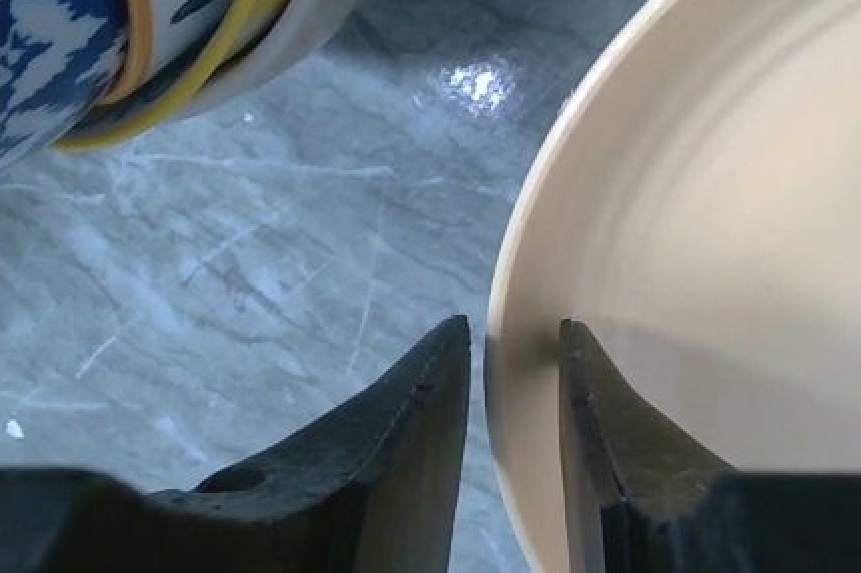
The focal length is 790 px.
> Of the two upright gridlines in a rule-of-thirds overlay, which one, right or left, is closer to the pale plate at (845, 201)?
right
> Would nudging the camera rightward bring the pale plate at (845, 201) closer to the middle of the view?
yes
